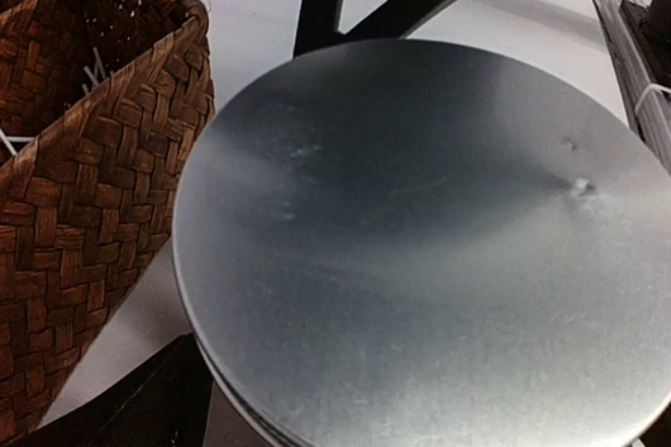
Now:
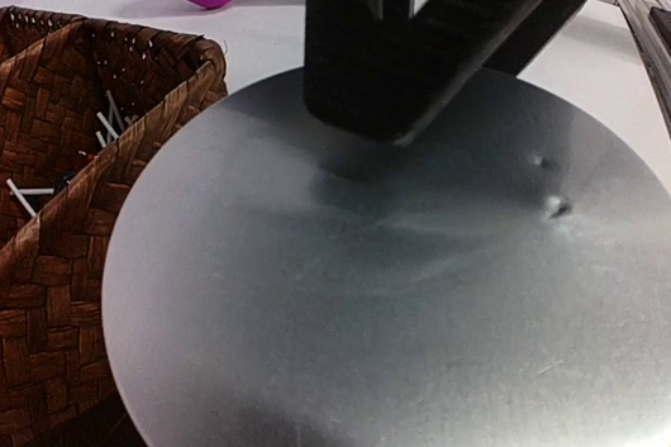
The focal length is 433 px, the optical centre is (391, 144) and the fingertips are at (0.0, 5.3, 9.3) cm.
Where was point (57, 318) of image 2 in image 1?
[43, 239]
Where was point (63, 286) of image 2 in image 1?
[51, 208]
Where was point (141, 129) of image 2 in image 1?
[131, 71]
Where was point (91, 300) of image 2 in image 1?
[75, 225]
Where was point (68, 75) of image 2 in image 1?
[59, 30]
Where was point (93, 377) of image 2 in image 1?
[70, 302]
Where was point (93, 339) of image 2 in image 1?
[73, 264]
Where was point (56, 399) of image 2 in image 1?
[35, 320]
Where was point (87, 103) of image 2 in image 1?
[75, 58]
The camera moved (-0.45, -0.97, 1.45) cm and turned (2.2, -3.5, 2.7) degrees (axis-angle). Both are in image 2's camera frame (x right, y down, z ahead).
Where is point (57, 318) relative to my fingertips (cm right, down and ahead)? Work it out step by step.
Same point in image 1: (43, 239)
Lens distortion: too large to triangulate
Depth: about 7.8 cm
Right of the camera: about -8.2 cm
Down from the camera: about 4.3 cm
Offset = (right, down, depth) - fingertips = (-8.2, 4.3, 7.8) - (0.0, 5.3, 9.3) = (-8.2, -1.0, -1.5) cm
Is that point where the fingertips would close? no
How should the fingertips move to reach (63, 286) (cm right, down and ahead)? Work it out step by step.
Same point in image 1: (51, 208)
Lens distortion: too large to triangulate
Depth: about 8.0 cm
Right of the camera: about -8.0 cm
Down from the camera: about 3.5 cm
Offset = (right, down, depth) - fingertips = (-8.0, 3.5, 8.0) - (0.0, 5.3, 9.3) = (-8.0, -1.8, -1.3) cm
Is that point where the fingertips would close? no
